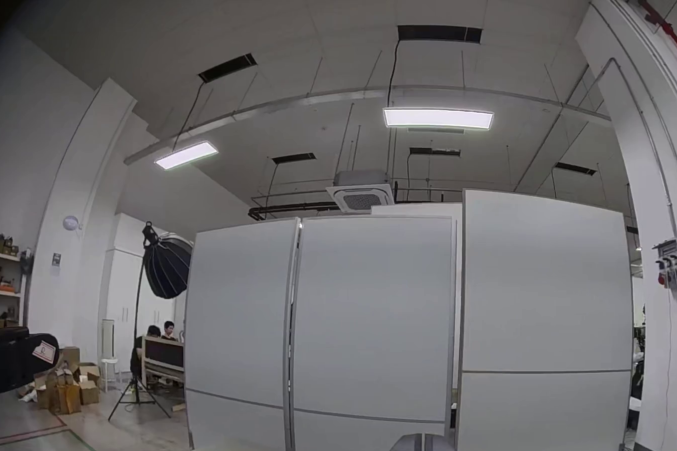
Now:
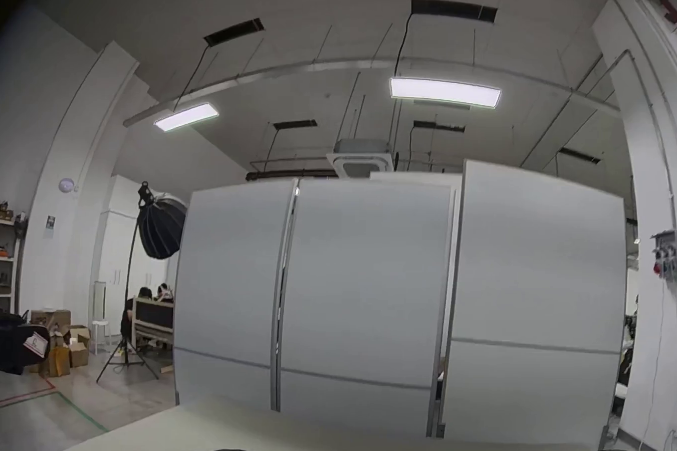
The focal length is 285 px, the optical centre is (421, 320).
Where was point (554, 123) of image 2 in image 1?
[548, 139]
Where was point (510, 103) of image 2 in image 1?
[503, 123]
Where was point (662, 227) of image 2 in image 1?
[663, 237]
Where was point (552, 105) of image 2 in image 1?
[544, 122]
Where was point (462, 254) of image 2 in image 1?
[468, 284]
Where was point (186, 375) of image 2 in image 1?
[199, 419]
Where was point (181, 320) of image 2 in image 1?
[191, 363]
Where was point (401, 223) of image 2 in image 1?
[405, 258]
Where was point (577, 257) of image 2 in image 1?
[581, 277]
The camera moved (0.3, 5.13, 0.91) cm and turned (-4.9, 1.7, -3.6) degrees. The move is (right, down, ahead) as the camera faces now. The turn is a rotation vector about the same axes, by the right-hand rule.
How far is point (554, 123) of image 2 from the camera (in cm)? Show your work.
Match in image 1: (548, 139)
Lens distortion: too large to triangulate
Estimated depth ~ 488.4 cm
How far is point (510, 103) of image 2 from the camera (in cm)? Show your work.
Match in image 1: (503, 123)
Lens distortion: too large to triangulate
Estimated depth ~ 474.7 cm
